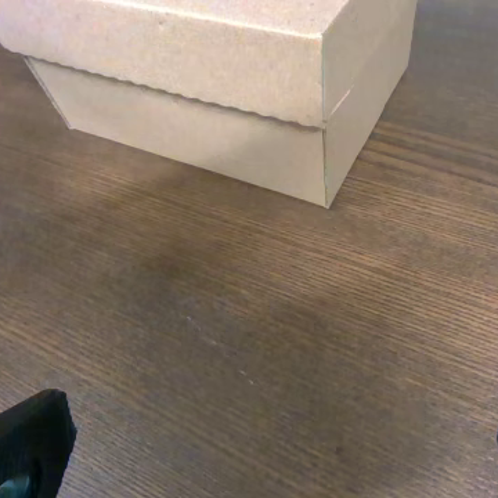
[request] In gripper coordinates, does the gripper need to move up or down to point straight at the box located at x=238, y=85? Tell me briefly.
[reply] It's up in the gripper's frame.
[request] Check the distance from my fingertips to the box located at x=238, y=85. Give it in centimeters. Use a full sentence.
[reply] Measured from the fingertips, the box located at x=238, y=85 is 14.7 cm away.
